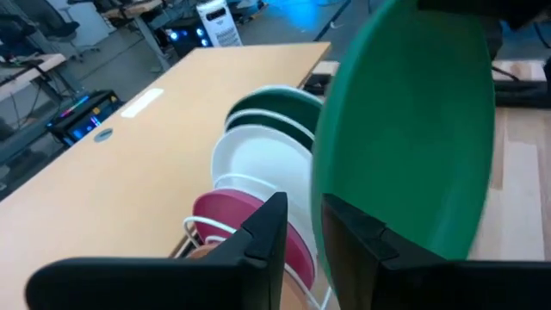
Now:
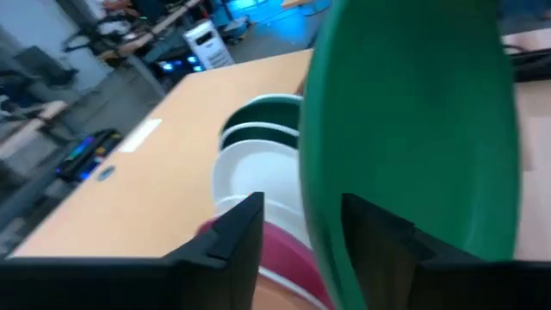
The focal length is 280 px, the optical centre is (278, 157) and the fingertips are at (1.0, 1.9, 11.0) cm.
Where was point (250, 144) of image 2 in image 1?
[255, 130]
